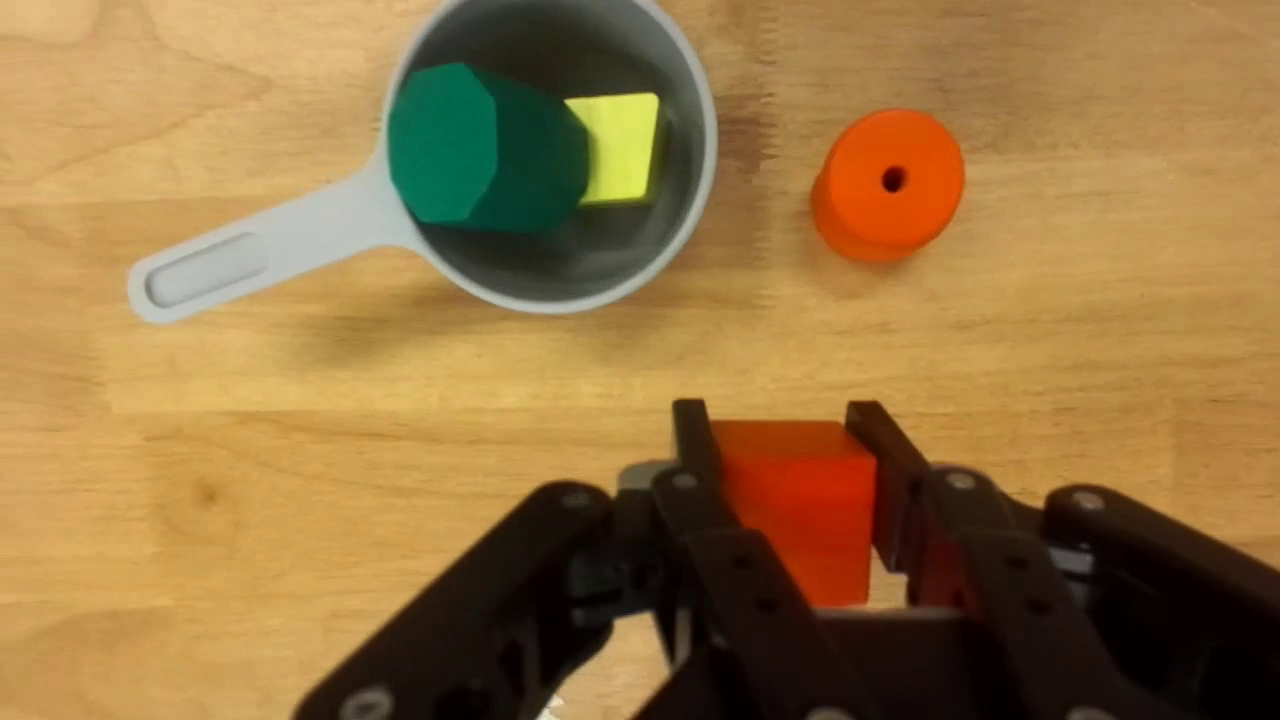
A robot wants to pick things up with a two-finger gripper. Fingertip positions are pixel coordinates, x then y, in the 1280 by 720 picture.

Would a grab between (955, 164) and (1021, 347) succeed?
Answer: No

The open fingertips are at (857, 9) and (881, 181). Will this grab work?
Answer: No

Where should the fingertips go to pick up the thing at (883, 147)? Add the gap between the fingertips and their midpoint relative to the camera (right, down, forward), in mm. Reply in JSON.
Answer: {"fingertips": [[839, 96], [902, 283]], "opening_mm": 60, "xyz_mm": [70, -53, 225]}

